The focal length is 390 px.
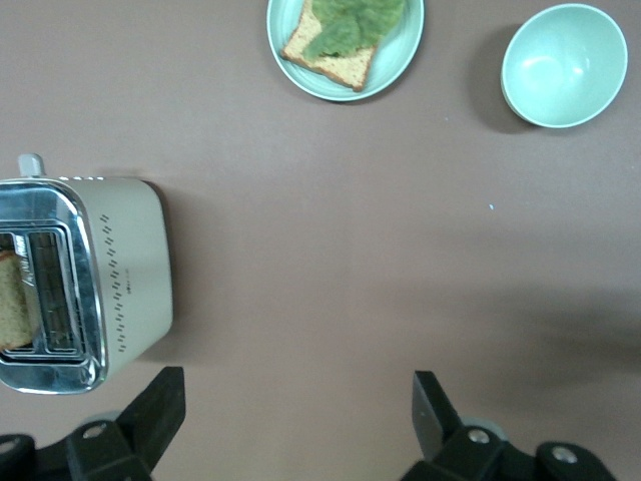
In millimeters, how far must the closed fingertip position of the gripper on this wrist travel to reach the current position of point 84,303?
367

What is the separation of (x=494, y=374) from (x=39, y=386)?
598 mm

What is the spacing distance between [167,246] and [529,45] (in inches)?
21.77

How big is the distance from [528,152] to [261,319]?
44.5 cm

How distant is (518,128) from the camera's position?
511 millimetres

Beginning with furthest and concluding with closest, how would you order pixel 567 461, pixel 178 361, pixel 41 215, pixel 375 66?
pixel 178 361, pixel 375 66, pixel 41 215, pixel 567 461

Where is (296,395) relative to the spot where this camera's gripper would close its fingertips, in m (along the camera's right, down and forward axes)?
(-0.032, 0.175, 0.446)

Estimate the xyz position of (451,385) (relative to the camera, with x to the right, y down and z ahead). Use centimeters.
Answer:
(19.1, 21.1, 57.9)

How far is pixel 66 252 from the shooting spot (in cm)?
41.9

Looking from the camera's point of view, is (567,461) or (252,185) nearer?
(567,461)

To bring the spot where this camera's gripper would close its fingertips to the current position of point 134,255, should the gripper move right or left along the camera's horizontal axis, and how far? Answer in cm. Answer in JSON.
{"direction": "left", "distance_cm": 23.1}

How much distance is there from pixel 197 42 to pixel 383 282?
16.81 inches

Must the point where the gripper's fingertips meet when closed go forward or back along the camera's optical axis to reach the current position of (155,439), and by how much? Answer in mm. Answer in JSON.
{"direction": "back", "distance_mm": 38}

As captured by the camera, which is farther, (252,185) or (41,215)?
(252,185)

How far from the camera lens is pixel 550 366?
558mm

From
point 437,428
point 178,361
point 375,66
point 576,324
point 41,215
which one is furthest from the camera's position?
point 178,361

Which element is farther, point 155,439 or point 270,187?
point 270,187

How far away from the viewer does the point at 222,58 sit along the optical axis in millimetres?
538

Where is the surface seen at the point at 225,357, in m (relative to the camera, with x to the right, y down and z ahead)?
(-0.155, 0.178, 0.614)

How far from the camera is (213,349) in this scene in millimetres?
613

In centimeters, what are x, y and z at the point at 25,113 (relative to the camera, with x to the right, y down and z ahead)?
(-45.1, -19.8, 58.2)

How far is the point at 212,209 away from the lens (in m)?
0.576

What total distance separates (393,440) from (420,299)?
0.765ft

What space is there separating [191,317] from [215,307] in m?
0.044

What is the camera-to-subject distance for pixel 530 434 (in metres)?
0.578

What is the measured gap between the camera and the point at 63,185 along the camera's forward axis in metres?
0.416

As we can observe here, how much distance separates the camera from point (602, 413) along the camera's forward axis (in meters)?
0.560
